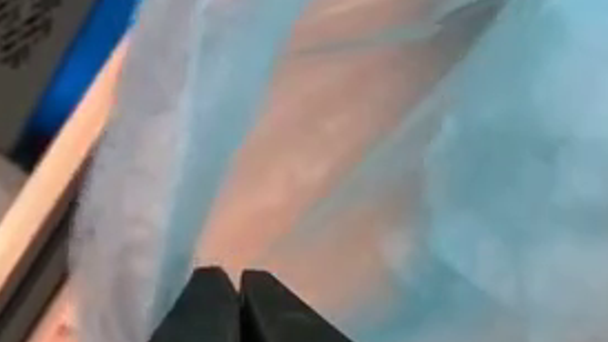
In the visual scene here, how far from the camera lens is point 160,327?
0.082 metres

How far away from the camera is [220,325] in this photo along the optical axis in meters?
0.084

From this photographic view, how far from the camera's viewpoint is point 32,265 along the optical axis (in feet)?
1.033

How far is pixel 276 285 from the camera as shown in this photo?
101 millimetres

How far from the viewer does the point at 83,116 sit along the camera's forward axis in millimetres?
336

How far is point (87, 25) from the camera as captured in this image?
1.841ft
